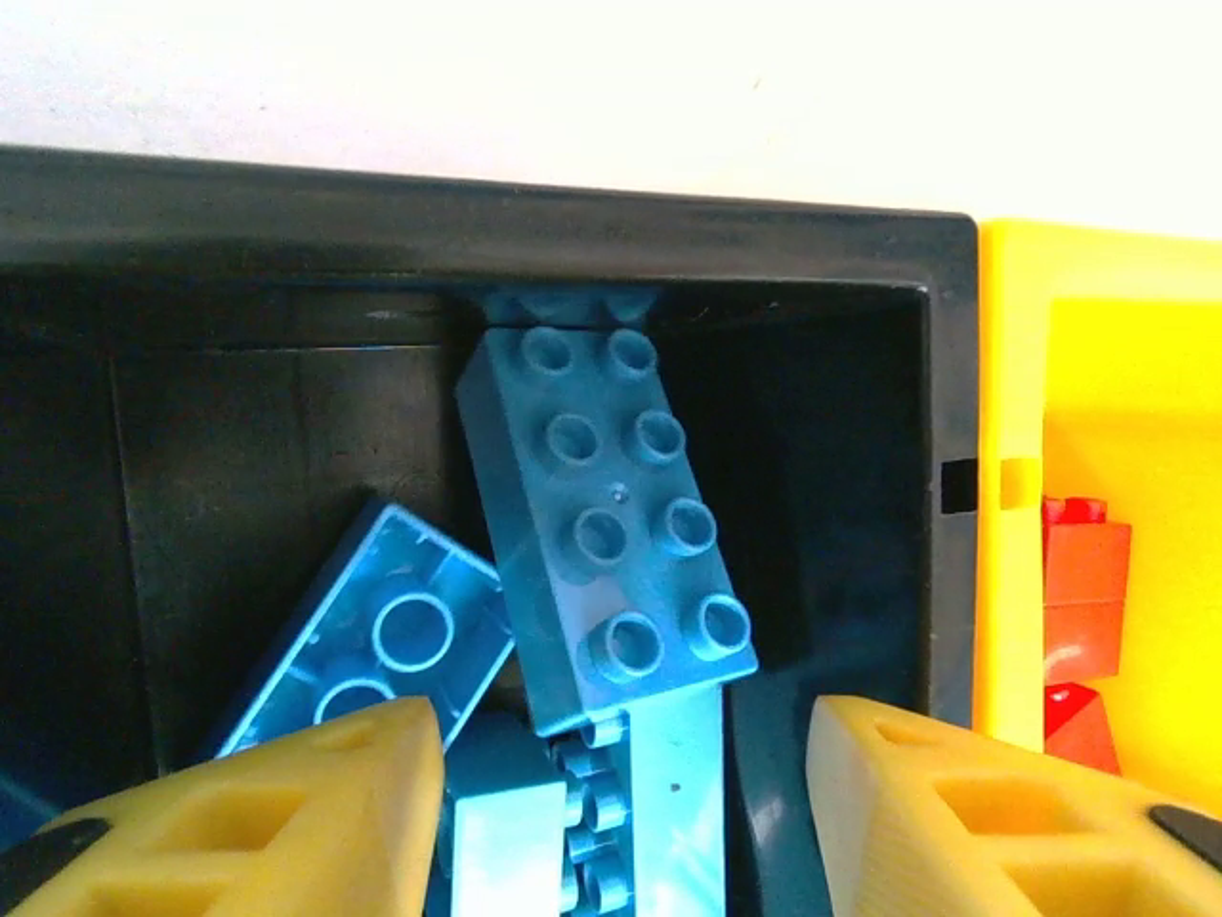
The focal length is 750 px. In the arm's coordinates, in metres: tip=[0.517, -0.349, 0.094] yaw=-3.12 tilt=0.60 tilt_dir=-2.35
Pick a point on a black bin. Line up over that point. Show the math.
Black bin: at (946, 480)
Where the gripper would land: (578, 699)
Offset right in the picture ~ 0.040 m
Offset up in the picture ~ 0.031 m
Picture right, in the arm's axes = (cos(yaw), sin(yaw)) = (cos(-3.12), sin(-3.12)) = (-1.000, -0.022)
Picture up, in the arm's axes = (-sin(yaw), cos(yaw)) = (0.022, -1.000)
Move = offset right * picture right + offset up * picture up = 0.040 * (-1.000, -0.022) + 0.031 * (0.022, -1.000) = (-0.039, -0.032) m
New position = tip + move = (0.517, -0.349) + (-0.039, -0.032) = (0.478, -0.381) m
Distance to move = sqrt((-0.039)**2 + (-0.032)**2) = 0.050 m
Lined up already (within 0.02 m)? 0.050 >= 0.02, so no
